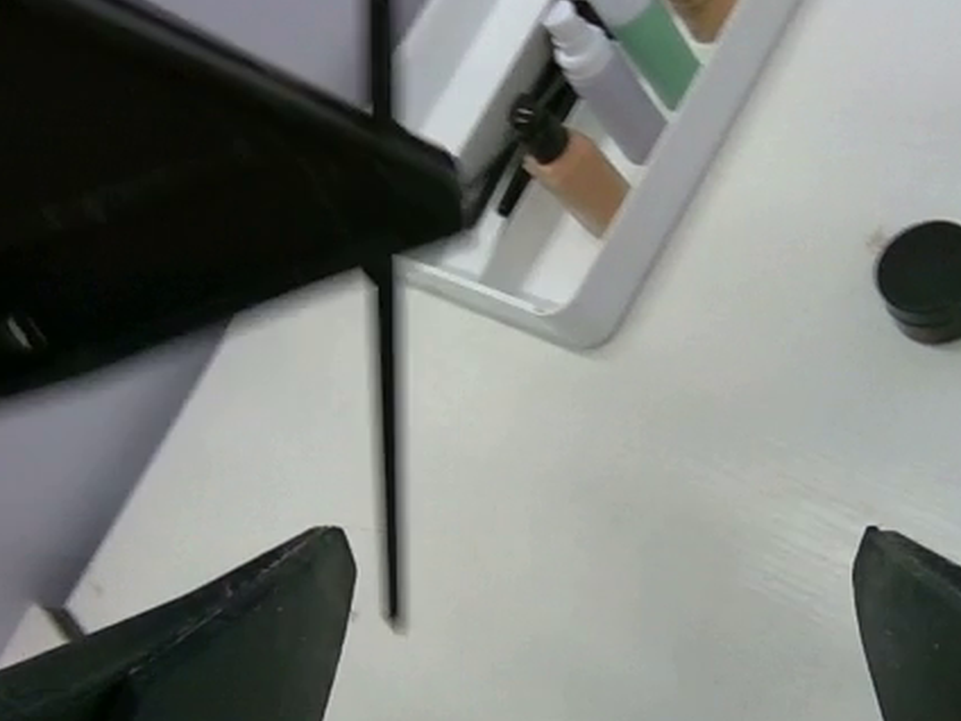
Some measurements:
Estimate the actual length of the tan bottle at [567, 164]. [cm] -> Roughly 7 cm
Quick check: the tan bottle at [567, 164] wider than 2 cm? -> Yes
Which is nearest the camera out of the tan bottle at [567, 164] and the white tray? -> The tan bottle
